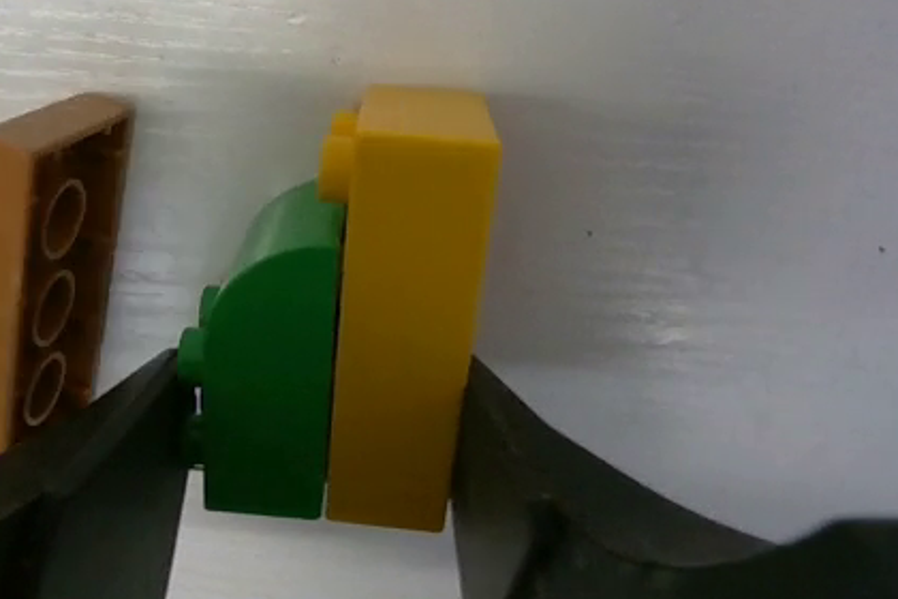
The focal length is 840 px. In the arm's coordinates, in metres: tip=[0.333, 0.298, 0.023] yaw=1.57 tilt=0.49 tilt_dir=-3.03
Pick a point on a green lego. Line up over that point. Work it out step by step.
Green lego: pixel (257, 356)
Where the gripper would land: (317, 373)
Offset right in the picture ≈ -0.006 m
Offset up in the picture ≈ 0.014 m
Picture right, in the arm's axes = (cos(yaw), sin(yaw)) = (cos(1.57), sin(1.57)) = (0.001, 1.000)
Picture up, in the arm's axes = (-sin(yaw), cos(yaw)) = (-1.000, 0.001)
Move = offset right · picture right + offset up · picture up = -0.006 · (0.001, 1.000) + 0.014 · (-1.000, 0.001) = (-0.014, -0.006) m
New position = tip + move = (0.333, 0.298) + (-0.014, -0.006) = (0.319, 0.292) m
Length of the move = √((-0.014)² + (-0.006)²) = 0.015 m
Lined up before moving (within 0.02 m)? 0.015 < 0.02, so yes
